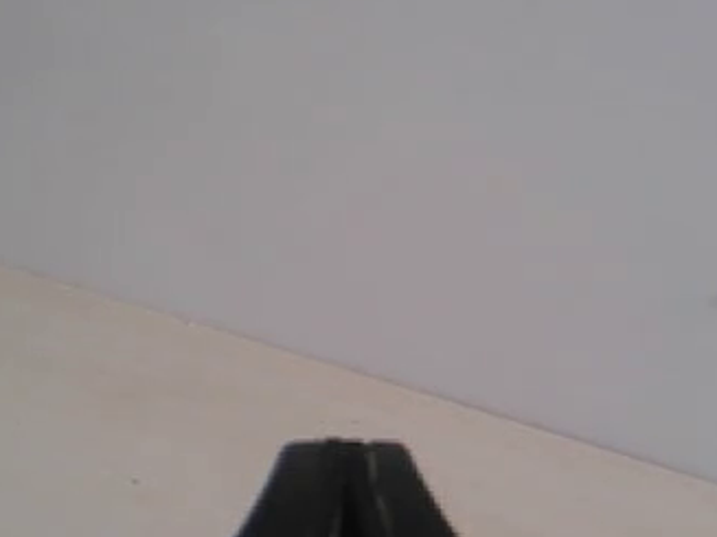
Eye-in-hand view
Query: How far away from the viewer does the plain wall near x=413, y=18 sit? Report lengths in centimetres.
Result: 62.7 cm
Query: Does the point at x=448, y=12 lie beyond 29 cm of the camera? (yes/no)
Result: yes
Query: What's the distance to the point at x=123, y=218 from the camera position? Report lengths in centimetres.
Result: 72.6 cm
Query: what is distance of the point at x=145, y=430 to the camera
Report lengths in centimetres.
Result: 60.7 cm
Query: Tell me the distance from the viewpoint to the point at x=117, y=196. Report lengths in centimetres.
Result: 72.1 cm
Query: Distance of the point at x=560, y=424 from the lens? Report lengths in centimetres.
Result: 71.6 cm
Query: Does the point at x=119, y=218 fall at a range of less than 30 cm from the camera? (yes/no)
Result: no
